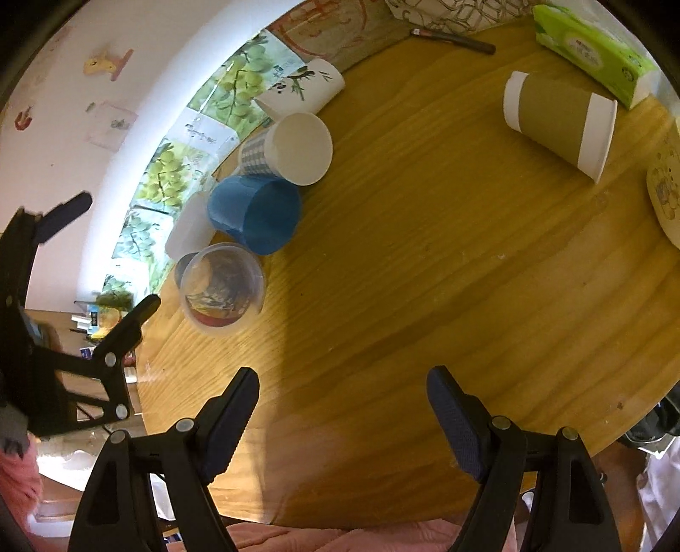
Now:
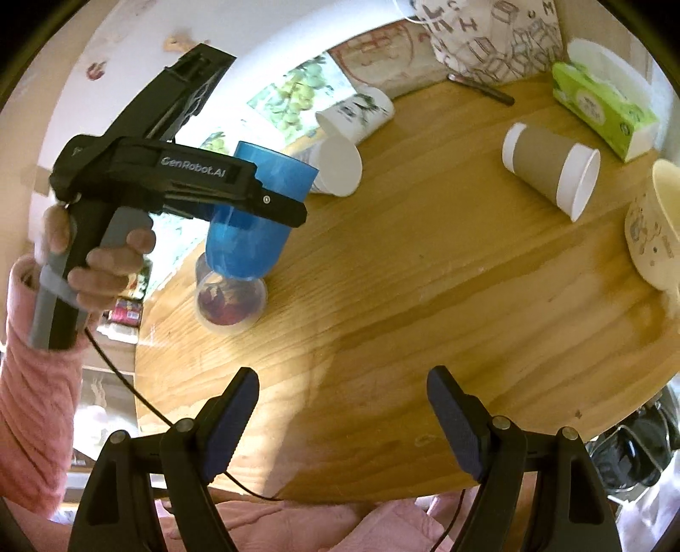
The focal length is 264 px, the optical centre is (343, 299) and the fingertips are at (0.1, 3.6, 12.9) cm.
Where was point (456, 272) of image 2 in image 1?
[472, 265]
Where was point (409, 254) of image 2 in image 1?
[411, 249]
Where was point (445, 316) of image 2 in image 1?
[466, 320]
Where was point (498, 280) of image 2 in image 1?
[523, 267]
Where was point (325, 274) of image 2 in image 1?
[315, 285]
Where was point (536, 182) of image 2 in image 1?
[549, 141]
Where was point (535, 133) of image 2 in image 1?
[541, 81]
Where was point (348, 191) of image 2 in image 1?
[316, 178]
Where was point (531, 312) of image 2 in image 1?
[564, 301]
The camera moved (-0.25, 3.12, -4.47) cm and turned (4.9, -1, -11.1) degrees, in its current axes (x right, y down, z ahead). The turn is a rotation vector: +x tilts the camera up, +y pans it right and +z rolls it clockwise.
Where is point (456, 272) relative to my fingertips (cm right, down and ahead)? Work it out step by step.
Same point in image 1: (472, 265)
Lens distortion: small
Without the rotation = (472, 265) rotated by (-4.9, 1, 11.1) degrees = (479, 313)
Disparity in y = 313 − 272 = 41 px
Pixels from centre = 313 − 299 = 14 px
Depth = (focal length × move down − pixels from centre × move ahead) / disparity = (264 × 3.12 − 14 × (-4.47)) / 41 = (823.68 − (-62.58)) / 41 = 886.26 / 41 = 21.6 cm
Right of the camera ≈ 9.9 cm
Down from the camera ≈ -2.4 cm
From the fingertips = (right, down, depth) − fingertips = (9.9, -2.4, 21.6) − (0.1, 3.6, 12.9) = (9.8, -6.0, 8.7) cm
Is that point where the fingertips would close? no
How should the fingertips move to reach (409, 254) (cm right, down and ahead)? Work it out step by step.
Same point in image 1: (411, 249)
Lens distortion: small
Without the rotation = (411, 249) rotated by (-4.9, 1, 11.1) degrees = (421, 286)
Disparity in y = 286 − 254 = 32 px
Pixels from centre = 286 − 299 = -13 px
Depth = (focal length × move down − pixels from centre × move ahead) / disparity = (264 × 3.12 − (-13) × (-4.47)) / 32 = (823.68 − 58.11) / 32 = 765.57 / 32 = 23.9 cm
Right of the camera ≈ 6.2 cm
Down from the camera ≈ -4.3 cm
From the fingertips = (right, down, depth) − fingertips = (6.2, -4.3, 23.9) − (0.1, 3.6, 12.9) = (6.1, -7.9, 11.0) cm
Is that point where the fingertips would close? no
